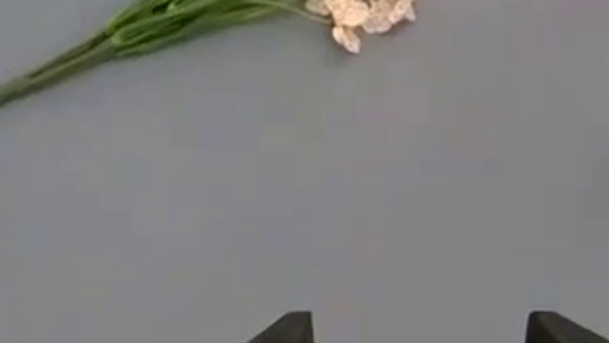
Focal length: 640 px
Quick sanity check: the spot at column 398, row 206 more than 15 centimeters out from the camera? Yes.
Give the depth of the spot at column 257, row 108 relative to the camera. Maybe 33.3 centimeters.
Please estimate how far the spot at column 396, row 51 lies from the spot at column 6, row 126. 21.2 centimeters
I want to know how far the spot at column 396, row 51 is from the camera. The spot at column 396, row 51 sits about 38.2 centimeters away.
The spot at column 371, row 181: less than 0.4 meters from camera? Yes.
